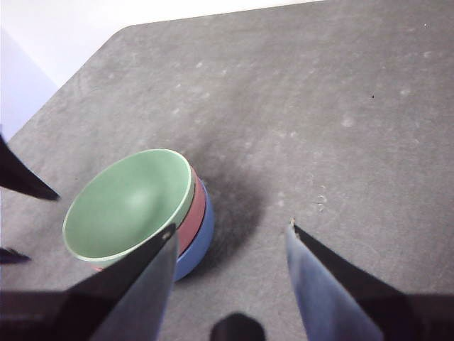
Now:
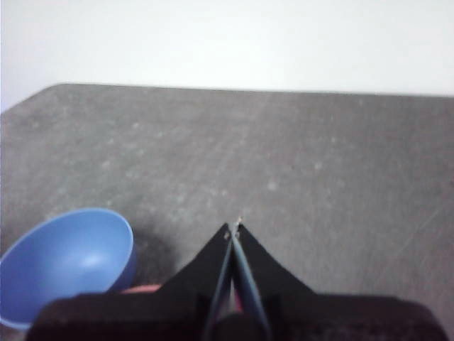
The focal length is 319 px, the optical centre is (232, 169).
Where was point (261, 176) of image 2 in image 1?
[334, 111]
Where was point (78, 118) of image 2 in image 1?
[146, 64]
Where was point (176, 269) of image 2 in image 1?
[249, 219]
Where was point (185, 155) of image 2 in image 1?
[250, 93]
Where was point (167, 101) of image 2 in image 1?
[229, 30]
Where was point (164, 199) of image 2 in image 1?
[233, 145]
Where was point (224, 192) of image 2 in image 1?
[293, 133]
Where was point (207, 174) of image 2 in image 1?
[274, 114]
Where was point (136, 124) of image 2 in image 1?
[200, 63]
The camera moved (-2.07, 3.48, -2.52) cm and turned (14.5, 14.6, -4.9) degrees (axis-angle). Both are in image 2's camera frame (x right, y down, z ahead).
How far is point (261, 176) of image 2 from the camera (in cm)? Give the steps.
Same point in image 1: (334, 111)
Lens distortion: small
With the camera's turn undone = (334, 111) rotated by (-14.5, -14.6, 4.9) degrees = (249, 199)
Disparity in y = 199 - 176 = 23 px
Pixels from centre = 199 - 169 = 30 px
Depth = (focal length × move down - pixels from centre × move ahead) / disparity = (319 × 3.48 - 30 × (-2.52)) / 23 = (1110.12 - (-75.6)) / 23 = 1185.72 / 23 = 51.6 cm
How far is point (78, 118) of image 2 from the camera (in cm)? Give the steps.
Same point in image 1: (146, 64)
Lens distortion: small
With the camera's turn undone = (146, 64) rotated by (-14.5, -14.6, 4.9) degrees = (64, 132)
Disparity in x = 64 - 78 = -14 px
Pixels from centre = 64 - 232 = -168 px
Depth = (focal length × move right - pixels from centre × move ahead) / disparity = (319 × (-2.07) - (-168) × (-2.52)) / (-14) = (-660.33 - 423.36) / (-14) = -1083.69 / (-14) = 77.4 cm
